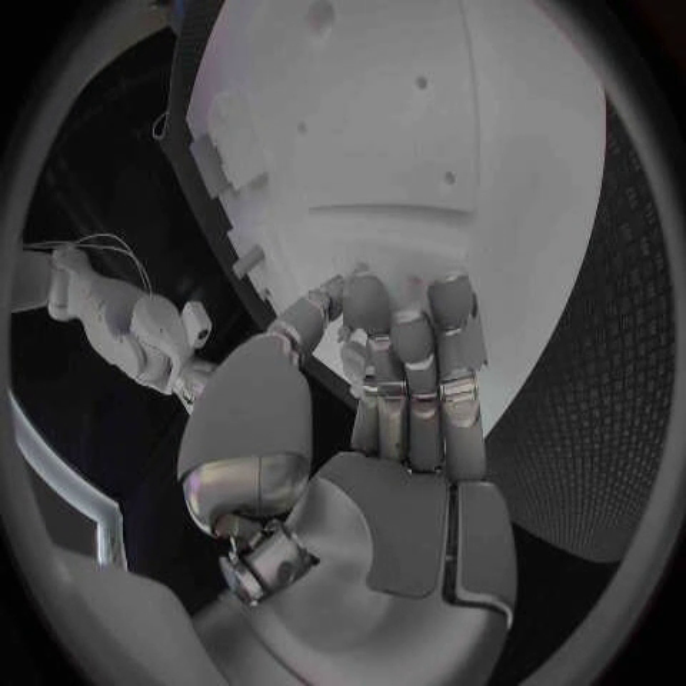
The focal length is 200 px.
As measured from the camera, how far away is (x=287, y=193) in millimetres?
139

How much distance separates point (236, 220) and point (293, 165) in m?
0.18

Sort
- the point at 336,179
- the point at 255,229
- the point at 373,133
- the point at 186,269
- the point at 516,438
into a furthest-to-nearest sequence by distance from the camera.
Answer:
the point at 186,269 → the point at 255,229 → the point at 516,438 → the point at 336,179 → the point at 373,133

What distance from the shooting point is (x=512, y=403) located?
112mm

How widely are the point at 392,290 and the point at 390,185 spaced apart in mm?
53

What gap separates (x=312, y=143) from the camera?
0.09 meters

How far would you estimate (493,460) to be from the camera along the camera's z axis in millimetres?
163

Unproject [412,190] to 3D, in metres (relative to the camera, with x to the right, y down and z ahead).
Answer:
(0.029, -0.054, 0.075)

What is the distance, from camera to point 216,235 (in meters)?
0.38

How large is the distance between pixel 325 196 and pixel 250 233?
0.458 ft

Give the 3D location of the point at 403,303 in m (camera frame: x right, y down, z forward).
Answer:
(0.036, -0.020, 0.121)

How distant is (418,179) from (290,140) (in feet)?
0.30

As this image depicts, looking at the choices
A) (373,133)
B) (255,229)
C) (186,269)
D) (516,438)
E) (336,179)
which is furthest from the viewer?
(186,269)

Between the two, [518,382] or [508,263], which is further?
[518,382]

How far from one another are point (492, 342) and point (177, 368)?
318mm

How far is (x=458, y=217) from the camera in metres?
0.07

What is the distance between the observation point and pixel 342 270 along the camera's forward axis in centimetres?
14.4

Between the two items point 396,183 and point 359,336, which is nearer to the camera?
point 396,183

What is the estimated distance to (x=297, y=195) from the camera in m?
0.13

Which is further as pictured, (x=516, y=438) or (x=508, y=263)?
(x=516, y=438)

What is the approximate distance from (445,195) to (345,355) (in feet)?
0.57

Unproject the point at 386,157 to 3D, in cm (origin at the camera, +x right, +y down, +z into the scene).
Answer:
(1.8, -6.6, 7.2)

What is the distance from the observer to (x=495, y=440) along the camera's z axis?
0.479 ft
